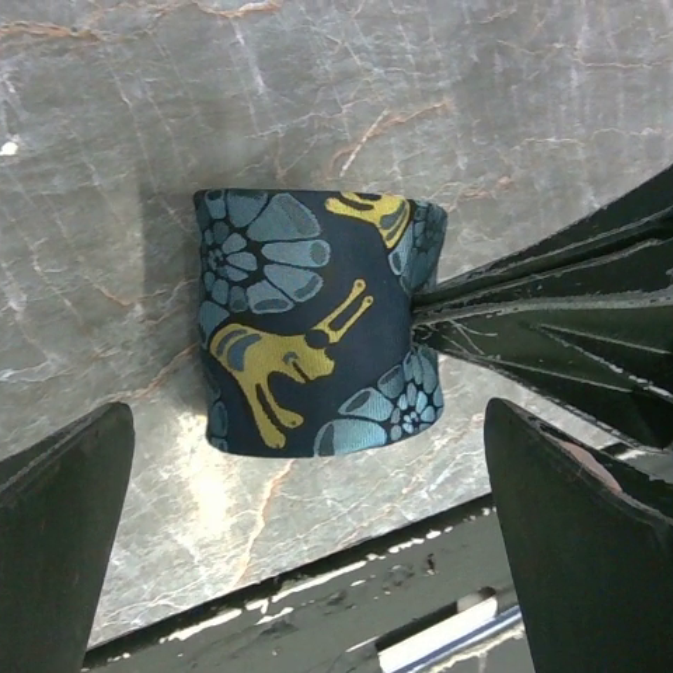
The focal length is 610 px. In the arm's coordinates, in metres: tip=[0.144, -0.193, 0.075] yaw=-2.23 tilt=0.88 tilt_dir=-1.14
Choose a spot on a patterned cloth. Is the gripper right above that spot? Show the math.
Patterned cloth: pixel (318, 258)
Spot straight below the gripper: (291, 407)
Error right in the picture ≈ 0.008 m
Error up in the picture ≈ 0.038 m
Picture right, in the arm's axes = (cos(yaw), sin(yaw)) = (cos(-2.23), sin(-2.23)) = (-0.612, -0.790)
Picture up, in the arm's axes = (-sin(yaw), cos(yaw)) = (0.790, -0.612)
Move = error right × picture right + error up × picture up = 0.008 × (-0.612, -0.790) + 0.038 × (0.790, -0.612) = (0.025, -0.030) m
Target = tip + move = (0.144, -0.193) + (0.025, -0.030) = (0.169, -0.223) m
Distance to move = √(0.025² + (-0.030)²) = 0.039 m
Lined up (within 0.02 m)? 0.039 ≥ 0.02, so no
